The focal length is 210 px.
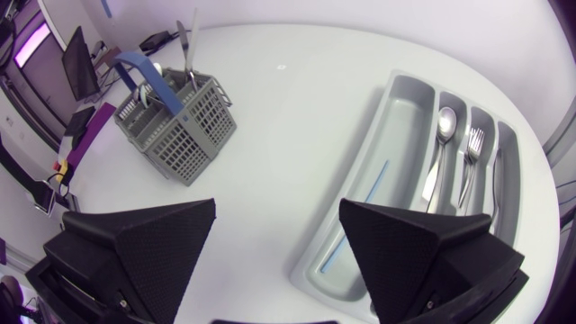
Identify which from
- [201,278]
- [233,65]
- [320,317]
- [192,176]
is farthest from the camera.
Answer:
[233,65]

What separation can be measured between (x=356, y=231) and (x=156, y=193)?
365 mm

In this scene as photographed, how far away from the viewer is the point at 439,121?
0.839 feet

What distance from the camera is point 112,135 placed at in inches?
19.48

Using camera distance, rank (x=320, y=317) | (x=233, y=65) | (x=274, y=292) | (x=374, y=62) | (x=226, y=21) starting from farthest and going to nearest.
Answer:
(x=226, y=21), (x=233, y=65), (x=374, y=62), (x=274, y=292), (x=320, y=317)

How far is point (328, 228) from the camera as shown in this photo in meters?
0.205

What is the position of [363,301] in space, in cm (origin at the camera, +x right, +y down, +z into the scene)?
(8.5, 15.2, 15.4)

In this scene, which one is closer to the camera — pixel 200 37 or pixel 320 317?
pixel 320 317

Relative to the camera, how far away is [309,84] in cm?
39.9

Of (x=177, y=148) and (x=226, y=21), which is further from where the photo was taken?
(x=226, y=21)

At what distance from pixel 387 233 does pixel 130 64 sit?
0.967 feet

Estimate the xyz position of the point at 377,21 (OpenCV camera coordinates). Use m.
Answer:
(0.286, -0.383, 0.460)

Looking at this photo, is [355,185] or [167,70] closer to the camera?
[355,185]

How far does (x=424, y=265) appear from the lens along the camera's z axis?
4.0cm

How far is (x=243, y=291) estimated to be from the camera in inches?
8.41

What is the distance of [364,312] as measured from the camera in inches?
5.77

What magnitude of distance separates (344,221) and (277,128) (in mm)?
266

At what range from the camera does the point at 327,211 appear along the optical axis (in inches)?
9.96

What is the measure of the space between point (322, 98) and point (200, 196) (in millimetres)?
275

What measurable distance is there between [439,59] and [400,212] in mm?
554

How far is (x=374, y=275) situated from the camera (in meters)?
0.065

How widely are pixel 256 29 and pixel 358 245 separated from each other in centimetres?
74.5

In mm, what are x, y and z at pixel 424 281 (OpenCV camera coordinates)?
(41, 37, 38)
